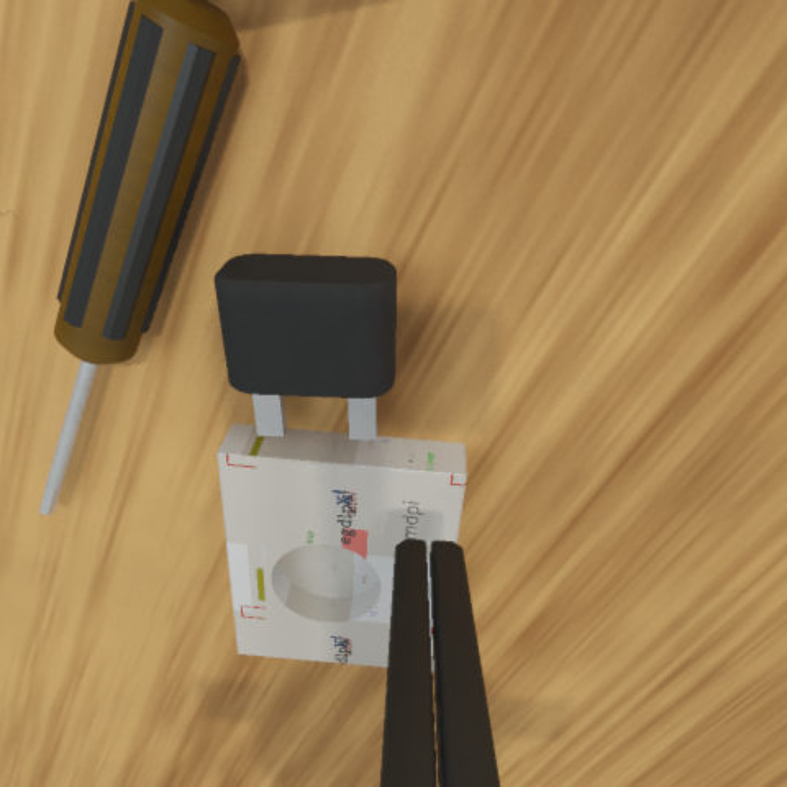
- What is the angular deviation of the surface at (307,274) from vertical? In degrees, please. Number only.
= 1
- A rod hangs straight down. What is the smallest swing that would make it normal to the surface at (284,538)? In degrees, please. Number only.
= 0
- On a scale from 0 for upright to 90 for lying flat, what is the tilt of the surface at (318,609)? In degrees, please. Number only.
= 0
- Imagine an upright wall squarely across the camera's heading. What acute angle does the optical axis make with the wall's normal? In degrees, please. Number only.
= 59
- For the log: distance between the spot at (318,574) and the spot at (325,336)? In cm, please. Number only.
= 8
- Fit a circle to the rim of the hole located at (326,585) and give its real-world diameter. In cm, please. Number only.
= 3
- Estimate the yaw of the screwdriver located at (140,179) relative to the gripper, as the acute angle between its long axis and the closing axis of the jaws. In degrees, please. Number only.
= 66
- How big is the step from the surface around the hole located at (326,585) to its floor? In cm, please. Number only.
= 1
